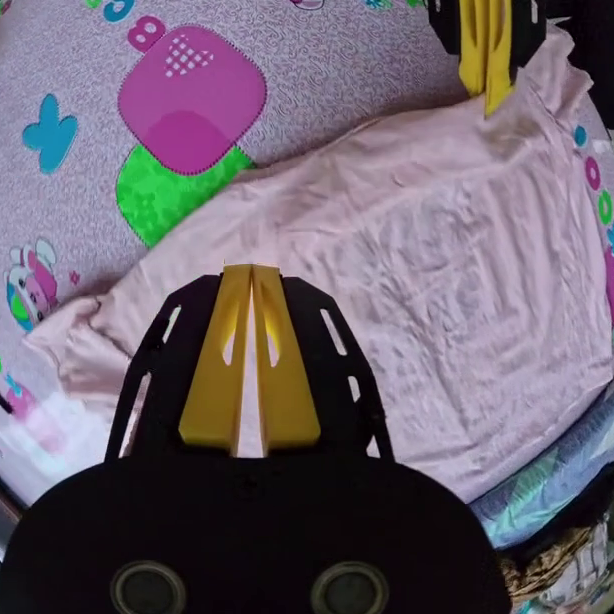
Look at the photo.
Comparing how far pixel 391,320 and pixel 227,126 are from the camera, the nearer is pixel 227,126.
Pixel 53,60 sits 0.156 metres from the camera.
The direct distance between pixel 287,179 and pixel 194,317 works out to 0.182 metres.
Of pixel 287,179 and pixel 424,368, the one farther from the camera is pixel 424,368.
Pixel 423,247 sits 0.256 metres from the camera.
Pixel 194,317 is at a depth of 0.089 metres.
